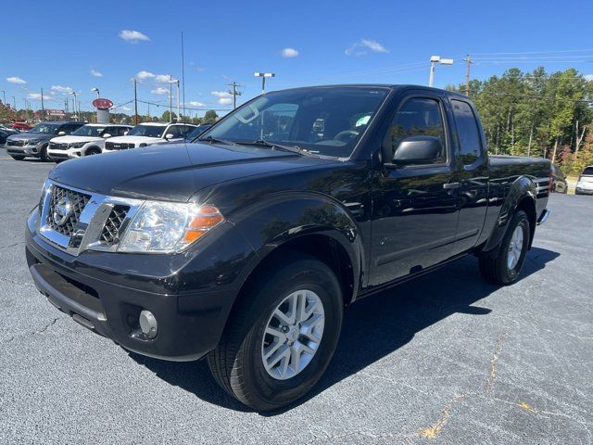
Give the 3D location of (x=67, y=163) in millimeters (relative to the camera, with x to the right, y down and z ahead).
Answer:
(-1475, -379, 2984)

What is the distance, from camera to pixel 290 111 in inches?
147

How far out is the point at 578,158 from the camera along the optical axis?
63375mm

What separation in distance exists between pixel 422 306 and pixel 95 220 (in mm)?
3187

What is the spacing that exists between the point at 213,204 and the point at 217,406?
121 centimetres

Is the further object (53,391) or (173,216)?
(53,391)

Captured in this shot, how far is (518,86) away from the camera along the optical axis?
77.1m

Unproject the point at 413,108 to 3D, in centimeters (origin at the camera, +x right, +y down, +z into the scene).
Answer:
(91, -89, 360)

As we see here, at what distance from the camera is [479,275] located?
5660mm

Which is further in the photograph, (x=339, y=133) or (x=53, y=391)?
(x=339, y=133)

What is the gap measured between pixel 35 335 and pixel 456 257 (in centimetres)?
347

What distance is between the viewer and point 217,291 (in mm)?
2170

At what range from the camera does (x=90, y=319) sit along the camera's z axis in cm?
232

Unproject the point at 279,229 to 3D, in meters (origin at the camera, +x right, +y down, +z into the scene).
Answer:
(-0.09, 0.04, 2.39)

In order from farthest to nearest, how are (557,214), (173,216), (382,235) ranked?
(557,214), (382,235), (173,216)

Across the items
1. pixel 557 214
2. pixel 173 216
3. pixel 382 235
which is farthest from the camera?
pixel 557 214

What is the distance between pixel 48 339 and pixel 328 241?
2111mm

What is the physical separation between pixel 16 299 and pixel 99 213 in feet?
7.12

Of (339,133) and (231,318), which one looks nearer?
(231,318)

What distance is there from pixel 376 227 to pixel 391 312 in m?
1.45

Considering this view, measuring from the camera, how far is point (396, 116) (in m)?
3.34

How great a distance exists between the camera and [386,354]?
11.2ft

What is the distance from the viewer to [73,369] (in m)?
2.90
